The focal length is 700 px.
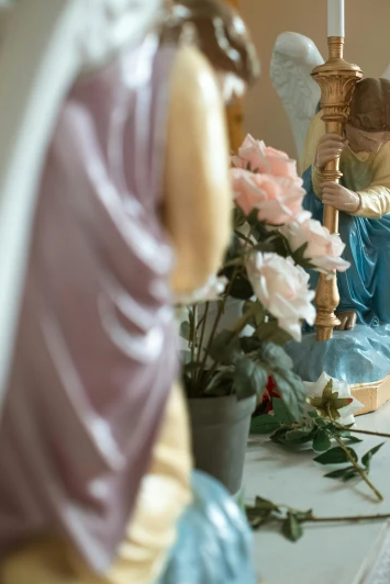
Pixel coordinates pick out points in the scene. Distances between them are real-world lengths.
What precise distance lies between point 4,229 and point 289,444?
69cm

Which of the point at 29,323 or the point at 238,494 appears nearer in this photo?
the point at 29,323

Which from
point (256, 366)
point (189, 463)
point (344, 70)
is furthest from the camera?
point (344, 70)

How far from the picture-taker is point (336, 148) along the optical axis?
3.58ft

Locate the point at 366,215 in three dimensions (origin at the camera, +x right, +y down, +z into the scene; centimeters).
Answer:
(30, -13, 120)

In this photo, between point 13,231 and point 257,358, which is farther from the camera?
point 257,358

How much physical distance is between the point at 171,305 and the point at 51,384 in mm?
106

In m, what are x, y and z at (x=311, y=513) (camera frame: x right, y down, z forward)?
(0.12, 0.23, 0.74)

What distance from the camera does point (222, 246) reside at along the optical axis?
45 cm

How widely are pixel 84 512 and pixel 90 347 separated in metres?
0.09

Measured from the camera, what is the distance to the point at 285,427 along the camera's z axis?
3.19ft

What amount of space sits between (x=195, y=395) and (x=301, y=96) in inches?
44.9

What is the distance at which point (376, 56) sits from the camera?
2043mm

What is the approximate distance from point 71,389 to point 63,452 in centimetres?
4

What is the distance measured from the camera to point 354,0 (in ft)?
6.71

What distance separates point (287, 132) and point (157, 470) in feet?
6.17

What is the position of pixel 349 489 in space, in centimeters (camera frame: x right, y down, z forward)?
(18, 23, 82)

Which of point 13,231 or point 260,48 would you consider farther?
point 260,48

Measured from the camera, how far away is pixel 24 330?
371 millimetres

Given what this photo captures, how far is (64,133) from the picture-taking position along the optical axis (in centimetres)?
36

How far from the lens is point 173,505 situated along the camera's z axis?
482 millimetres

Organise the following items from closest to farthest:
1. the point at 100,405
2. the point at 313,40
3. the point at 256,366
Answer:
the point at 100,405
the point at 256,366
the point at 313,40

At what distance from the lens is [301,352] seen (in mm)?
1126
